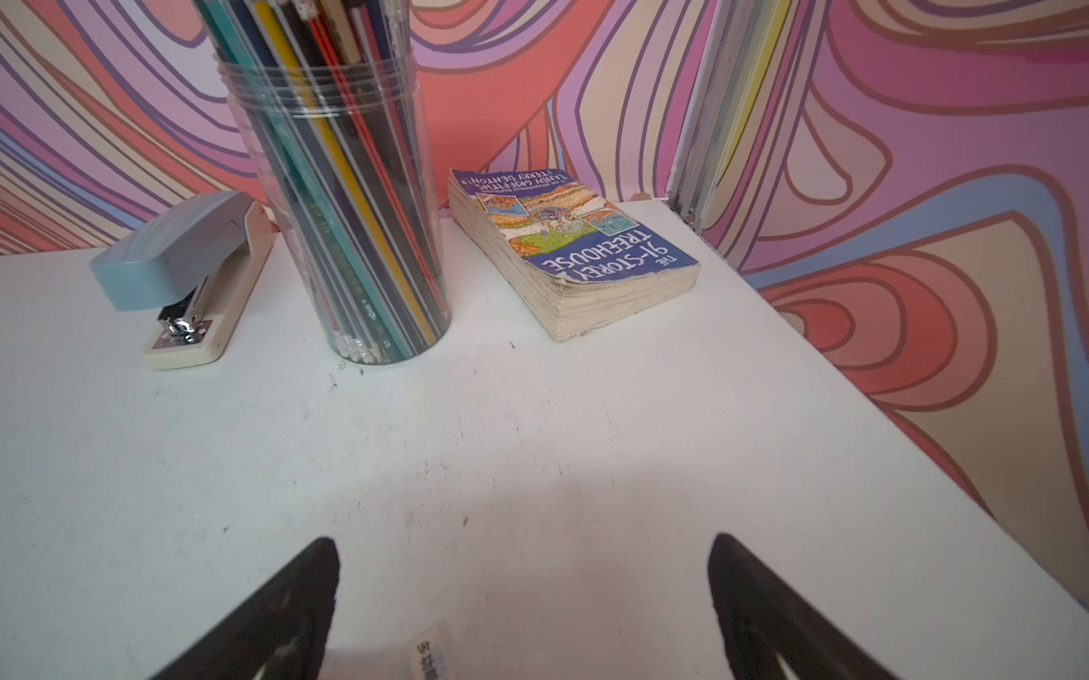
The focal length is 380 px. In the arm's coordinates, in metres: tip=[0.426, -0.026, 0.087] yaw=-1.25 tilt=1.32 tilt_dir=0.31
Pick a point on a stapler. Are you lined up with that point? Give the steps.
Stapler: pixel (182, 265)
Going straight down, the gripper lands at: (520, 642)
Offset right in the picture ≈ -0.200 m
Offset up in the picture ≈ 0.153 m
Picture right, in the arm's axes = (cos(yaw), sin(yaw)) = (cos(-1.25), sin(-1.25)) = (0.315, -0.949)
Picture up, in the arm's axes = (-sin(yaw), cos(yaw)) = (0.949, 0.315)
Move = offset right * picture right + offset up * picture up = -0.200 * (0.315, -0.949) + 0.153 * (0.949, 0.315) = (0.082, 0.238) m
Target = tip + move = (0.426, -0.026) + (0.082, 0.238) = (0.508, 0.212) m
Distance to move = sqrt(0.082^2 + 0.238^2) = 0.252 m
Lined up (within 0.02 m)? 0.252 >= 0.02, so no
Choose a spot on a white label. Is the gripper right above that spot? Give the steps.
White label: pixel (433, 653)
Going straight down, the gripper lands at: (520, 642)
Offset right in the picture ≈ -0.033 m
Offset up in the picture ≈ -0.003 m
Picture right, in the arm's axes = (cos(yaw), sin(yaw)) = (cos(-1.25), sin(-1.25)) = (0.315, -0.949)
Picture up, in the arm's axes = (-sin(yaw), cos(yaw)) = (0.949, 0.315)
Move = offset right * picture right + offset up * picture up = -0.033 * (0.315, -0.949) + (-0.003) * (0.949, 0.315) = (-0.013, 0.030) m
Target = tip + move = (0.426, -0.026) + (-0.013, 0.030) = (0.413, 0.004) m
Distance to move = sqrt((-0.013)^2 + 0.030^2) = 0.033 m
Lined up (within 0.02 m)? 0.033 >= 0.02, so no
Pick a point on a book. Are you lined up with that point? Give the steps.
Book: pixel (566, 246)
Going straight down, the gripper lands at: (520, 642)
Offset right in the picture ≈ 0.029 m
Offset up in the picture ≈ 0.217 m
Picture right, in the arm's axes = (cos(yaw), sin(yaw)) = (cos(-1.25), sin(-1.25)) = (0.315, -0.949)
Picture up, in the arm's axes = (-sin(yaw), cos(yaw)) = (0.949, 0.315)
Move = offset right * picture right + offset up * picture up = 0.029 * (0.315, -0.949) + 0.217 * (0.949, 0.315) = (0.215, 0.041) m
Target = tip + move = (0.426, -0.026) + (0.215, 0.041) = (0.641, 0.015) m
Distance to move = sqrt(0.215^2 + 0.041^2) = 0.219 m
Lined up (within 0.02 m)? 0.219 >= 0.02, so no
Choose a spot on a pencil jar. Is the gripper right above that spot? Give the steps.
Pencil jar: pixel (347, 207)
Going straight down, the gripper lands at: (520, 642)
Offset right in the picture ≈ -0.086 m
Offset up in the picture ≈ 0.134 m
Picture right, in the arm's axes = (cos(yaw), sin(yaw)) = (cos(-1.25), sin(-1.25)) = (0.315, -0.949)
Picture up, in the arm's axes = (-sin(yaw), cos(yaw)) = (0.949, 0.315)
Move = offset right * picture right + offset up * picture up = -0.086 * (0.315, -0.949) + 0.134 * (0.949, 0.315) = (0.100, 0.124) m
Target = tip + move = (0.426, -0.026) + (0.100, 0.124) = (0.526, 0.098) m
Distance to move = sqrt(0.100^2 + 0.124^2) = 0.159 m
Lined up (within 0.02 m)? 0.159 >= 0.02, so no
